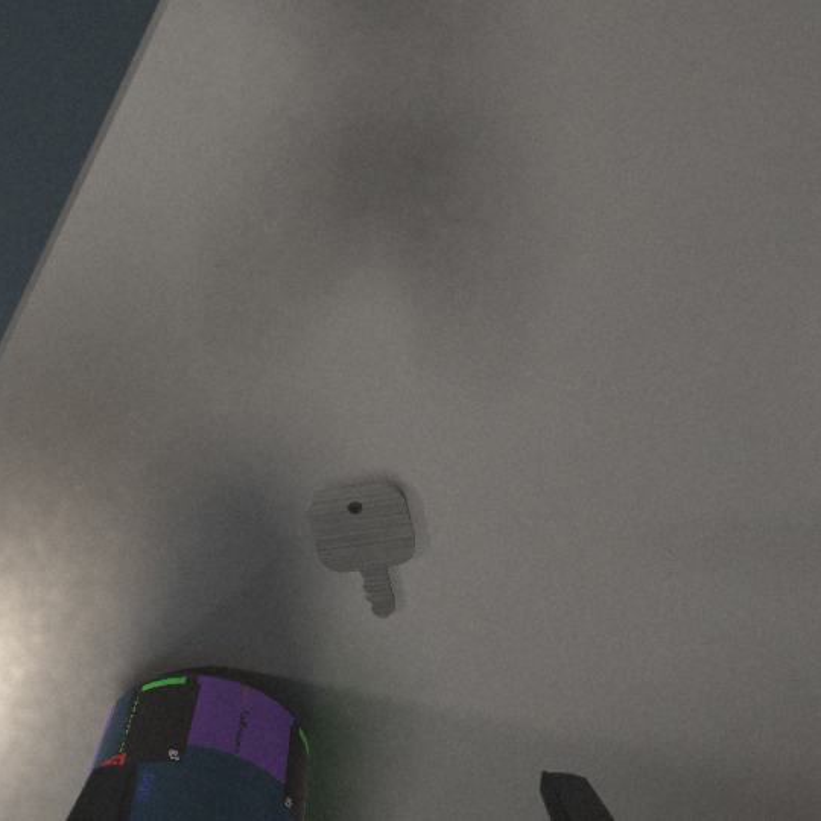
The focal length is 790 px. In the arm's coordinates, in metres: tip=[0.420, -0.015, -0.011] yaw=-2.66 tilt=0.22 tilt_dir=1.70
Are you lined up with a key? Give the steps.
Key: pixel (364, 535)
Going straight down, the gripper lands at: (351, 501)
Gap right in the image ≈ 0.003 m
Gap up in the image ≈ -0.011 m
Image right, in the arm's axes = (cos(yaw), sin(yaw)) = (cos(-2.66), sin(-2.66)) = (-0.886, -0.463)
Image up, in the arm's axes = (-sin(yaw), cos(yaw)) = (0.463, -0.886)
Move = gap right × image right + gap up × image up = 0.003 × (-0.886, -0.463) + (-0.011) × (0.463, -0.886) = (-0.008, 0.008) m
Target = tip + move = (0.420, -0.015) + (-0.008, 0.008) = (0.412, -0.007) m
Distance to move = √((-0.008)² + 0.008²) = 0.011 m
Lined up (within 0.02 m)? 0.011 < 0.02, so yes
